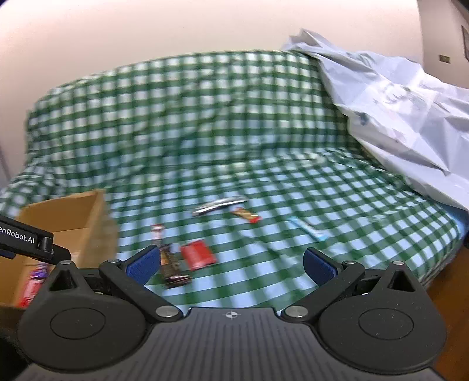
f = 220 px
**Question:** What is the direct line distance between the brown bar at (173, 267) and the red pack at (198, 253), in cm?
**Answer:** around 6.4 cm

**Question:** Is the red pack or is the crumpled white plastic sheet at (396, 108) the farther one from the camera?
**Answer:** the crumpled white plastic sheet

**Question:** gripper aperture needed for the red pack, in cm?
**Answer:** around 5.7 cm

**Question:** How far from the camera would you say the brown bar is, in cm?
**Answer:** around 41.0 cm

